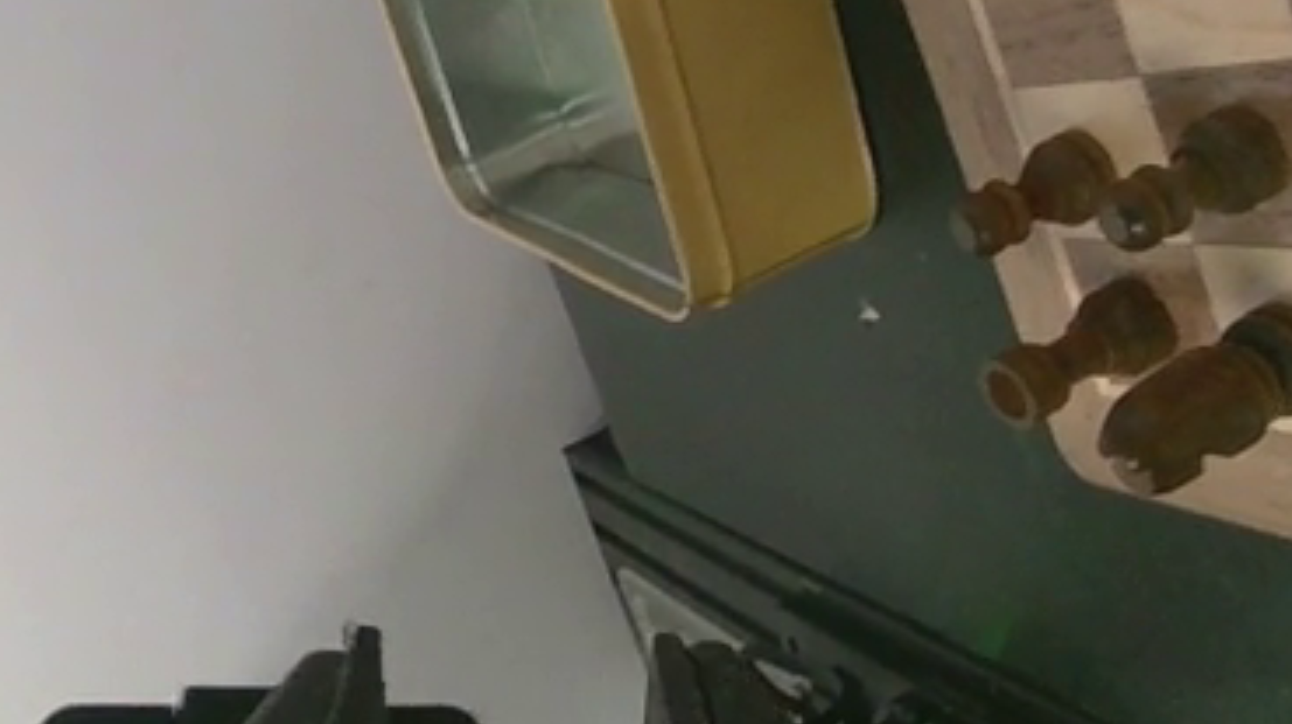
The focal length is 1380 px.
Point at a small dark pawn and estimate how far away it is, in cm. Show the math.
Position in the image: (1230, 166)
Edges: (1106, 236), (1277, 133)
Size in the image = √((1277 − 1106)² + (236 − 133)²) = 200 px
True size ≈ 2.9 cm
Depth = focal length × true size / size in the image = 1380 × 2.9 / 200 = 20.0 cm
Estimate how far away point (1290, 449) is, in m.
0.22
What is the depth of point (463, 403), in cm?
68.7
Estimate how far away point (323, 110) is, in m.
0.66
